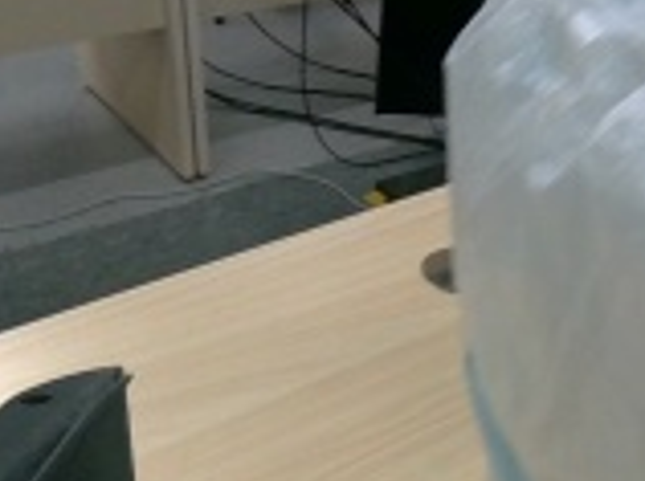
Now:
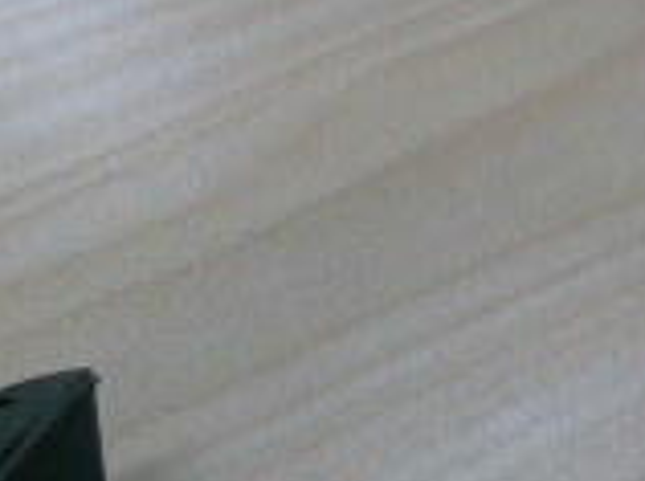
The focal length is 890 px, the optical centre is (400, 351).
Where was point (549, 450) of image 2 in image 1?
out of view
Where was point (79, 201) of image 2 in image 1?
out of view
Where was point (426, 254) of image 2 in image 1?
out of view
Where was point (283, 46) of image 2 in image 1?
out of view
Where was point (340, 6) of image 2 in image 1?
out of view
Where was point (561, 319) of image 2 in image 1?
out of view
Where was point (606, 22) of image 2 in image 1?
out of view
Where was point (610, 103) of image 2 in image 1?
out of view
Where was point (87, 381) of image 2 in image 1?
on the gripper
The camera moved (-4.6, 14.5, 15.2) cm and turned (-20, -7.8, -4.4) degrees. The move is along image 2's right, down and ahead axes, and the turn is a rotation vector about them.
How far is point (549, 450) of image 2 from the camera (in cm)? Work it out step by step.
In image 1: out of view, so can't triangulate
Depth by eye ≈ 11.0 cm
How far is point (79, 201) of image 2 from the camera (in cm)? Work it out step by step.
In image 1: out of view, so can't triangulate
Depth by eye ≈ 12.7 cm
